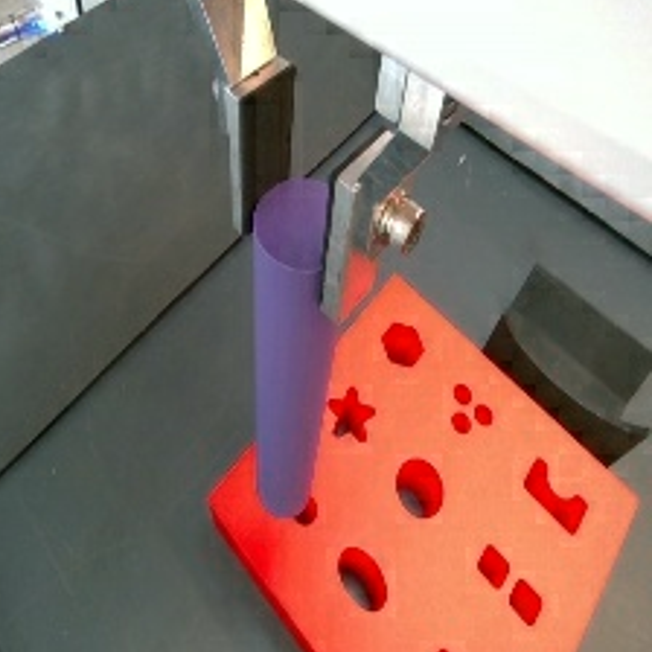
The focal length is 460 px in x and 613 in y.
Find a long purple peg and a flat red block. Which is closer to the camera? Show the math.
Long purple peg: pixel (286, 359), depth ≈ 17.5 cm
Flat red block: pixel (461, 563), depth ≈ 31.6 cm
Compare the depths: 17.5 < 31.6
Closer to the camera: long purple peg
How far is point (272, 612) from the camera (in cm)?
34.8
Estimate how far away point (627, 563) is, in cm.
36.2
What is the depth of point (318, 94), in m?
0.54
